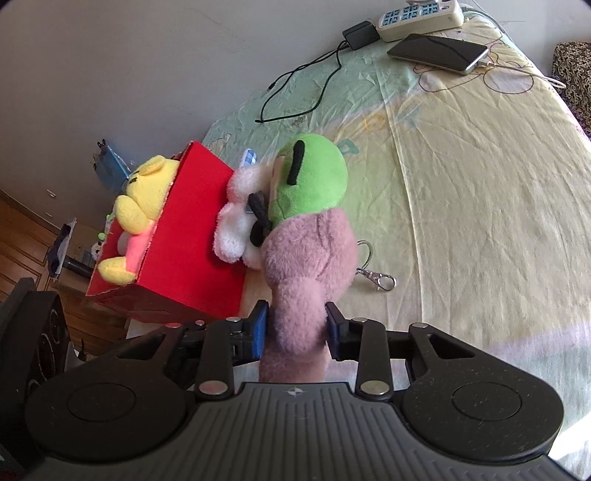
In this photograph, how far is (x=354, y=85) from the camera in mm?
391

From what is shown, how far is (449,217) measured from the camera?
0.681ft

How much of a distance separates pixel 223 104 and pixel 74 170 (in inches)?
40.74

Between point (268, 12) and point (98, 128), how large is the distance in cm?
80.8

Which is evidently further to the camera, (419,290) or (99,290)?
(99,290)

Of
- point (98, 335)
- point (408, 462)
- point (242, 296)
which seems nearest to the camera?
point (408, 462)

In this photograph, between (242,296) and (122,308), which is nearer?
(242,296)

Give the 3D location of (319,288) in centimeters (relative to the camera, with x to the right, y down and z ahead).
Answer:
(1.1, 2.4, 14.0)

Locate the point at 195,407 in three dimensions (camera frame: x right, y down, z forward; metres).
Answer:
(-0.022, 0.037, 0.050)

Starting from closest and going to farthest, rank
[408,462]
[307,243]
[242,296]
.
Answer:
[408,462]
[307,243]
[242,296]

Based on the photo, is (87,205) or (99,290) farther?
(87,205)

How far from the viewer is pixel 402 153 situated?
0.888 feet

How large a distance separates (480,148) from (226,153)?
50.2 centimetres

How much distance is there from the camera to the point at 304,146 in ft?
0.749

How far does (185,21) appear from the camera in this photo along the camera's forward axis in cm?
47.1

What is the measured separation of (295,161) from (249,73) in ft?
1.775

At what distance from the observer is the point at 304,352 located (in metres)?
0.121

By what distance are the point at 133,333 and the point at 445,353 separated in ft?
1.929

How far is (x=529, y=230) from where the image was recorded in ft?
0.509

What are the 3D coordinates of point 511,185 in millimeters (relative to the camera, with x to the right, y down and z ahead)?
(181, -47, 178)

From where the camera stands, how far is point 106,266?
0.779 feet

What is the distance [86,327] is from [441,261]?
2946 millimetres

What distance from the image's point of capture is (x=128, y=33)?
18.92 inches
